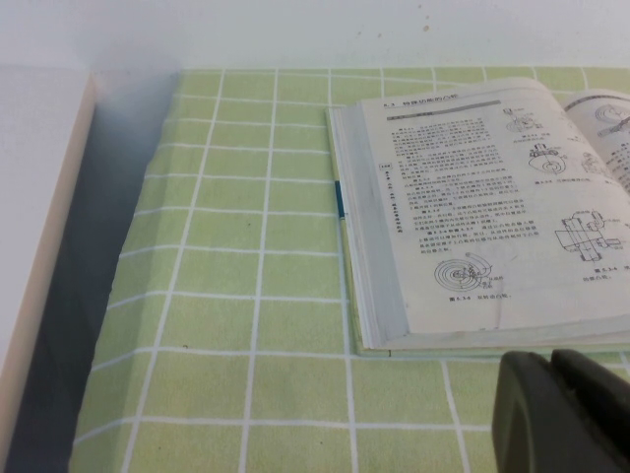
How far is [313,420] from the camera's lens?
0.947 feet

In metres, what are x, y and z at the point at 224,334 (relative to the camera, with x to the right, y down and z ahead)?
(-0.048, 0.050, 0.327)

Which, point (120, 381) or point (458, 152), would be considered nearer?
point (120, 381)

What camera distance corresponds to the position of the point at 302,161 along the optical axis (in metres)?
0.467

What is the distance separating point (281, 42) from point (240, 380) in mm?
373

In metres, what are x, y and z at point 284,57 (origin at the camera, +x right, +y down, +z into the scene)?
(-0.026, -0.181, 0.579)

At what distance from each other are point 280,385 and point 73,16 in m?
0.413

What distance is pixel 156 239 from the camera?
0.387m

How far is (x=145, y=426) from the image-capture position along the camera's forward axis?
283 millimetres

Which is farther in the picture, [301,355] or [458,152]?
[458,152]

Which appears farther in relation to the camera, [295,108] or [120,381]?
[295,108]

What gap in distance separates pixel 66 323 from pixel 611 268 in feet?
2.237

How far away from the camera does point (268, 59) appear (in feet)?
1.901

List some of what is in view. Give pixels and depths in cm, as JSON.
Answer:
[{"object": "white block", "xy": [39, 247], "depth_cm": 38.4}, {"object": "book", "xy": [492, 213], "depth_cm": 38.4}]

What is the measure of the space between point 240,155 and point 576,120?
0.280 metres

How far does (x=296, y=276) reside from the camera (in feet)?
1.199

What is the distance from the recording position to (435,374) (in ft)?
1.019

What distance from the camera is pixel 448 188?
41.1 cm
